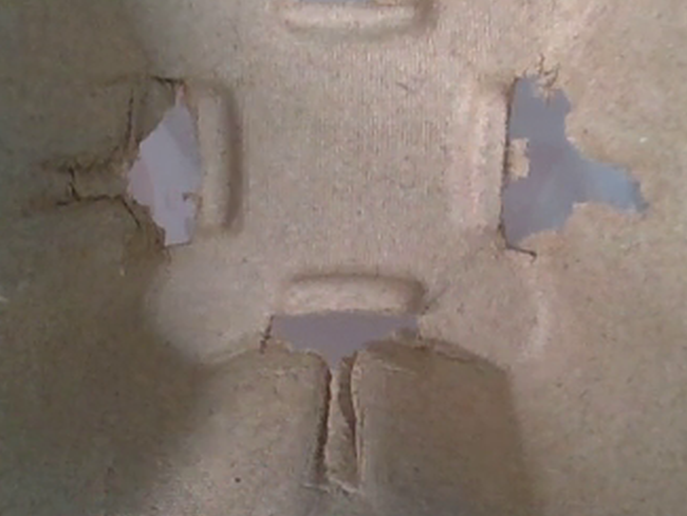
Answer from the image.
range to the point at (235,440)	4 in
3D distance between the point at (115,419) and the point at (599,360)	2 in
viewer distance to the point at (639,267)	4 in
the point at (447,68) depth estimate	4 in
